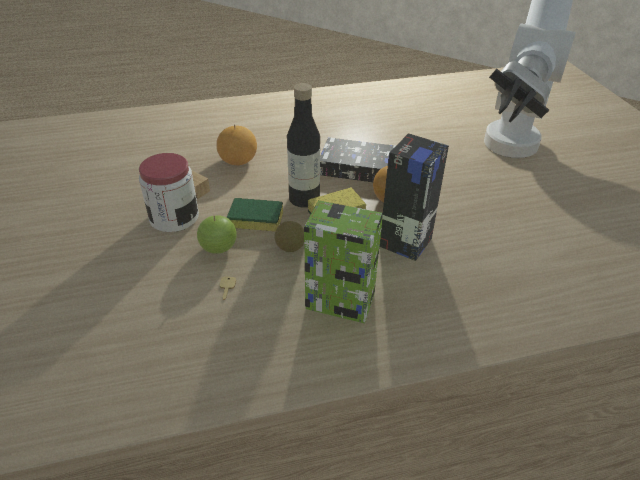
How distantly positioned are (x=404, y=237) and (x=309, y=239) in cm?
22.6

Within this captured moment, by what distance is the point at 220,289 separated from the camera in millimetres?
891

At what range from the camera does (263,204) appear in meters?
1.019

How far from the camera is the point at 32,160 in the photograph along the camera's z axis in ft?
3.843

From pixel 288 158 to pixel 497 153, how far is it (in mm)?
483

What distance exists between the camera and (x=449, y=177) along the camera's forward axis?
1.134 meters

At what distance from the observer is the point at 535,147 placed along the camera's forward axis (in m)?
1.184

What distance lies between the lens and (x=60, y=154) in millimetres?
1190

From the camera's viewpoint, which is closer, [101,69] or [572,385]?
[572,385]

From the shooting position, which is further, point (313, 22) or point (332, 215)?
point (313, 22)

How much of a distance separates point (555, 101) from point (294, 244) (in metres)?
0.861

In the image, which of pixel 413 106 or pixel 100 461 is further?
pixel 413 106

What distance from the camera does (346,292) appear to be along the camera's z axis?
807 mm

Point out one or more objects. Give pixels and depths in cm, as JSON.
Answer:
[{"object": "bottle", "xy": [303, 149], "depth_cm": 97.1}, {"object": "jar", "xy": [168, 192], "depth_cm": 93.5}]

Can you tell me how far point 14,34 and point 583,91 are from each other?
3.721 metres

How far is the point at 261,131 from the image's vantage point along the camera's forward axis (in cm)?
126.9

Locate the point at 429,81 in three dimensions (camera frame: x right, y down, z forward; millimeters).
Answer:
(291, -421, 1472)

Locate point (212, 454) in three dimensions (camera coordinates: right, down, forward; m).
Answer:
(-0.290, 0.579, 1.495)
